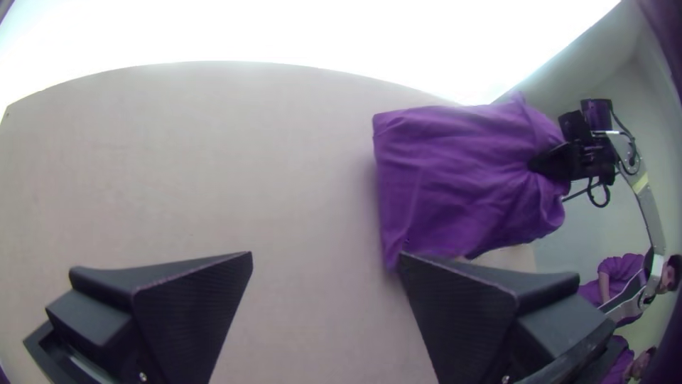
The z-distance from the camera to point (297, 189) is 11.0 inches.
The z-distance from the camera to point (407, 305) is 11.3 inches.
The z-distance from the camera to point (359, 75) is 16.5 inches.
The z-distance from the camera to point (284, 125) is 12.0 inches.
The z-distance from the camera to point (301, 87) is 13.6 inches.
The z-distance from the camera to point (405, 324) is 10.8 inches.
